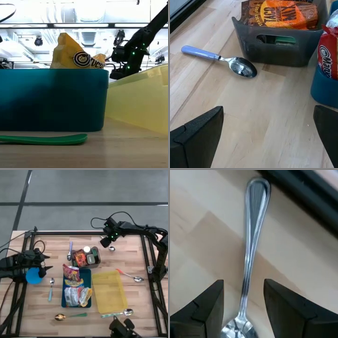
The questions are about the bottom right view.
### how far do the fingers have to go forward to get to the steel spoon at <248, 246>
4.4 cm along the approach axis.

